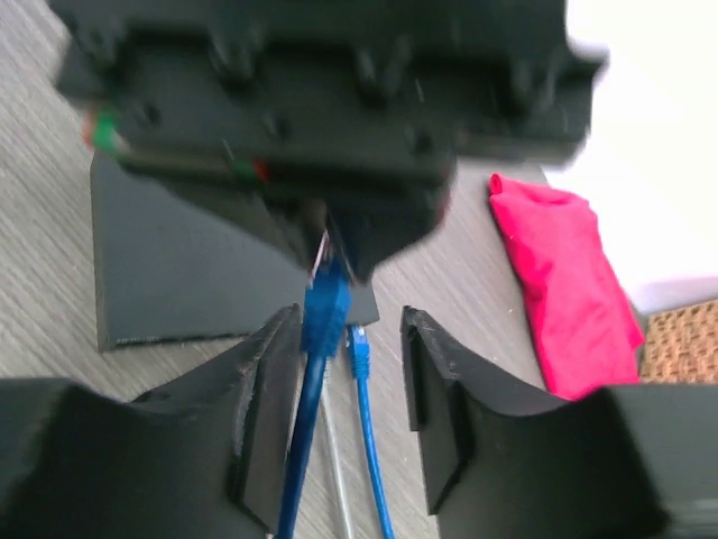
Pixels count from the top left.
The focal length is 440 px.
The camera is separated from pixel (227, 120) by 6.2 centimetres.
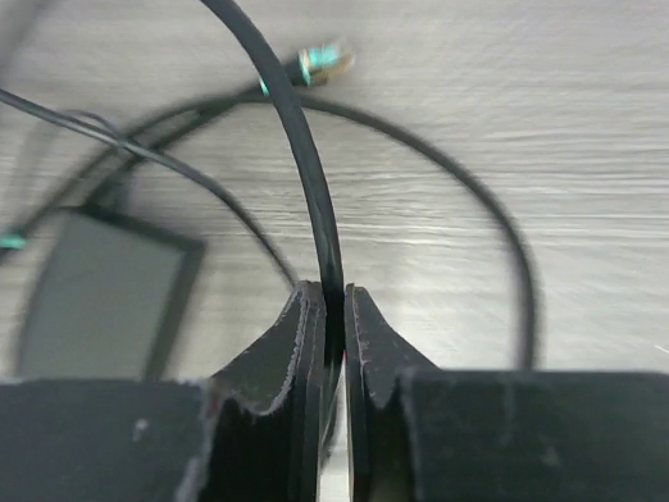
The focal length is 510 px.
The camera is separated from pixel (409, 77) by 23.1 centimetres.
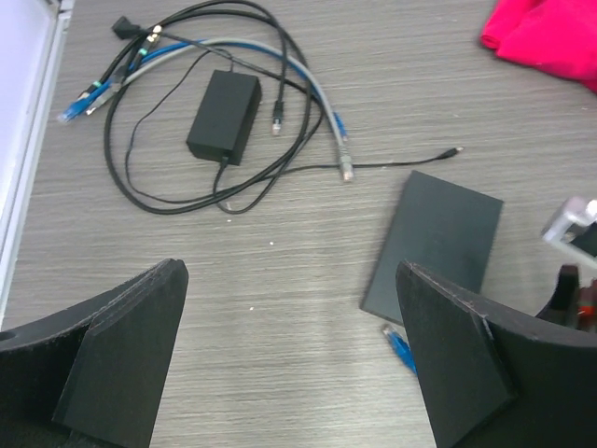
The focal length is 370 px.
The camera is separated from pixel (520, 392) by 6.9 centimetres.
